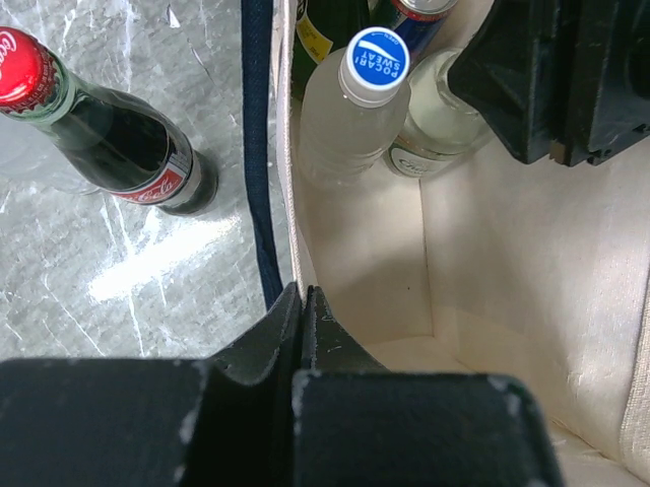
Looking at the spot at x=494, y=244 and the spot at x=368, y=85, the camera sits closer to the spot at x=368, y=85.
Looking through the camera, the spot at x=102, y=94 is about 178 millimeters away.
Of the spot at x=602, y=151 and the spot at x=558, y=296, the more distant from the viewpoint is the spot at x=558, y=296.
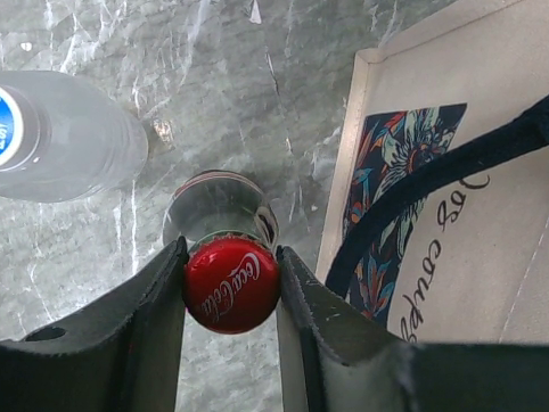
Looking at the spot at x=60, y=121 and the spot at x=23, y=214, the camera sits closer to the spot at x=60, y=121.
Looking through the camera, the spot at x=65, y=169 is about 186 millimeters away.
Of the spot at x=0, y=101 and the spot at x=371, y=221, the more distant from the viewpoint is the spot at x=371, y=221.
